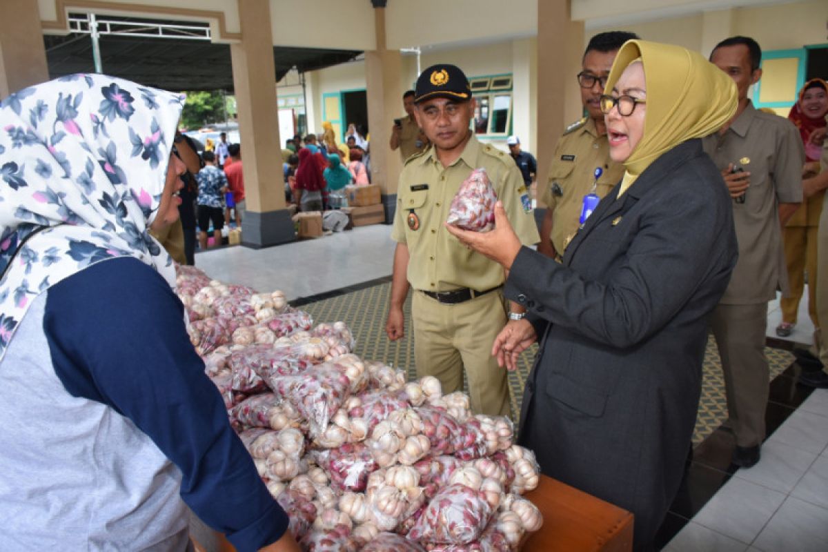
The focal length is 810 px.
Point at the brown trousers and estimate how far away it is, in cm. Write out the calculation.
Pixel: (744, 368)
Edges: (738, 304), (750, 445)
Size in pixels = √((750 - 738)² + (445 - 304)²) = 142 px
Physical size ≈ 53.2 cm
Distance = focal length · physical size / size in pixels = 810 · 53.2 / 142 = 303.5 cm
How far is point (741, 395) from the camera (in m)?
3.086
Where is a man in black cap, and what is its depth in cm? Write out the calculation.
Pixel: (442, 260)
Edges: (442, 63), (472, 409)
Size in pixels = √((472 - 442)² + (409 - 63)²) = 347 px
Physical size ≈ 124.6 cm
Distance = focal length · physical size / size in pixels = 810 · 124.6 / 347 = 290.9 cm
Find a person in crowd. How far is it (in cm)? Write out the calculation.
Pixel: (757, 222)
Edges: (746, 467), (753, 40)
Size in pixels = √((753 - 746)² + (467 - 40)²) = 427 px
Physical size ≈ 159.6 cm
Distance = focal length · physical size / size in pixels = 810 · 159.6 / 427 = 302.8 cm
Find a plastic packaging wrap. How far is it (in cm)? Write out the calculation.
Pixel: (452, 517)
Edges: (408, 537), (487, 501)
Size in pixels = √((487 - 408)² + (537 - 501)²) = 87 px
Physical size ≈ 18.9 cm
Distance = focal length · physical size / size in pixels = 810 · 18.9 / 87 = 176.0 cm
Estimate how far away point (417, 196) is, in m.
2.994
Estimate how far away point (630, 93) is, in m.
1.963
